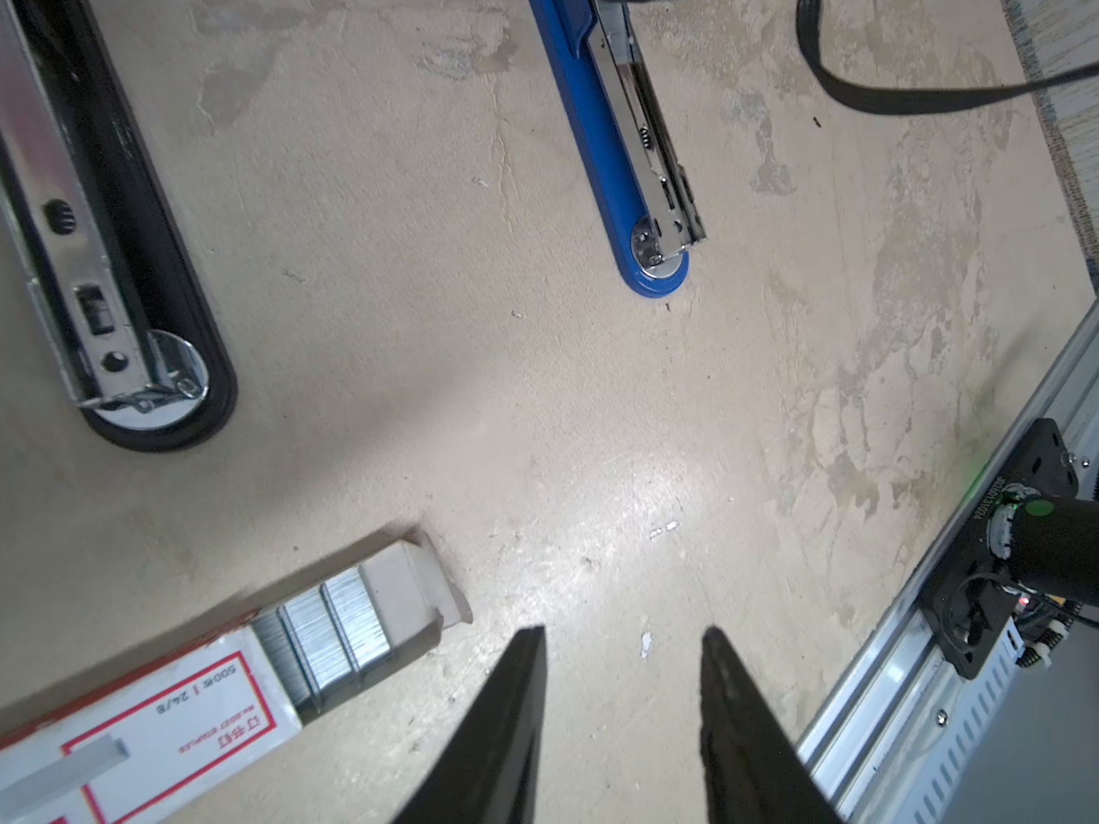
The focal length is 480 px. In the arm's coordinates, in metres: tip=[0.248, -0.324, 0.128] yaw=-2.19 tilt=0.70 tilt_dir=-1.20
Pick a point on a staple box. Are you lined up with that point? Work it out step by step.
Staple box: at (147, 716)
Going straight down, the gripper lands at: (496, 543)
Gap right in the image ≈ -0.101 m
Gap up in the image ≈ -0.035 m
Image right, in the arm's axes = (cos(yaw), sin(yaw)) = (cos(-2.19), sin(-2.19)) = (-0.580, -0.814)
Image up, in the arm's axes = (-sin(yaw), cos(yaw)) = (0.814, -0.580)
Move = gap right × image right + gap up × image up = -0.101 × (-0.580, -0.814) + (-0.035) × (0.814, -0.580) = (0.030, 0.103) m
Target = tip + move = (0.248, -0.324) + (0.030, 0.103) = (0.278, -0.221) m
Length of the move = √(0.030² + 0.103²) = 0.107 m
Lined up (within 0.02 m)? 0.107 ≥ 0.02, so no
